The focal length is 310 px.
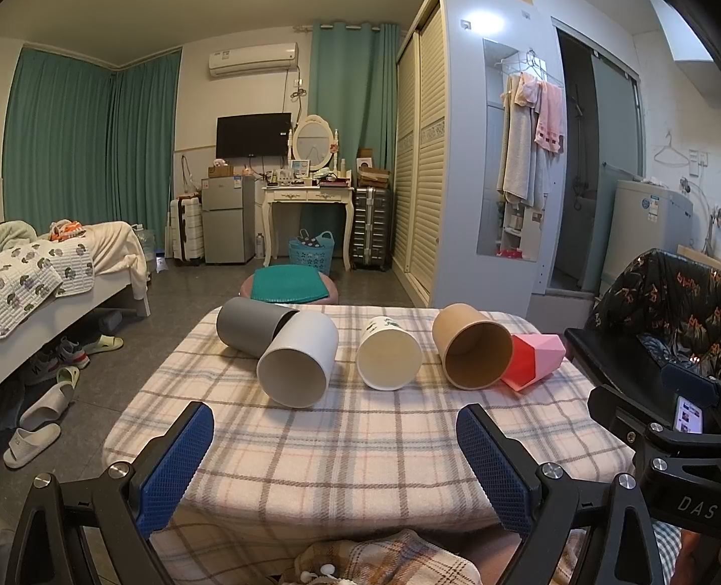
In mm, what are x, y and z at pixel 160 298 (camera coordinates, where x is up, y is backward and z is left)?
(-13, -1849, 1400)

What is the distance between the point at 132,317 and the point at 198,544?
1.845m

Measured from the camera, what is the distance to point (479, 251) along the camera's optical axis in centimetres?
149.9

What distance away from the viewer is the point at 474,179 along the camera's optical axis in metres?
1.359

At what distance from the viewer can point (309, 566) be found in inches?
6.66

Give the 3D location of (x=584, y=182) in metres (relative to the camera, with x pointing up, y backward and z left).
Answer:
(1.048, -2.147, -2.054)

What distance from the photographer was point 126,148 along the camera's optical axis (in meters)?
2.493

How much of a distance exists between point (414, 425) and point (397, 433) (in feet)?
0.071

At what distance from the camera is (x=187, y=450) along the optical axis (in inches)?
3.02

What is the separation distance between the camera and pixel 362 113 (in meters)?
2.575

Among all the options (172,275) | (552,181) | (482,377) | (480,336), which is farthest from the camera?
(172,275)

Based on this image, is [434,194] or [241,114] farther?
[241,114]

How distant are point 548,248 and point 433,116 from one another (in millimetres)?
1028

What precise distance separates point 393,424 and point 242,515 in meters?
0.163

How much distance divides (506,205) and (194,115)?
9.747 ft

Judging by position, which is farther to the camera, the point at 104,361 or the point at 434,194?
the point at 434,194

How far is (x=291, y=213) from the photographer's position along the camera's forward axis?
2718 millimetres

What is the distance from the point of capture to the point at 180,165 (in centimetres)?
263.9

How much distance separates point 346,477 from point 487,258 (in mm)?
1484

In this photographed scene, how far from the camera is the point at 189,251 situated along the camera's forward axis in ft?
8.377

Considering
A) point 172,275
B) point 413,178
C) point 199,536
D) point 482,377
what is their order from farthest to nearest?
point 172,275 → point 413,178 → point 482,377 → point 199,536

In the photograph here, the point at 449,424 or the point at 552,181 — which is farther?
the point at 552,181

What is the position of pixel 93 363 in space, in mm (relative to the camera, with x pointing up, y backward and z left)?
(-309, -1034, 1264)
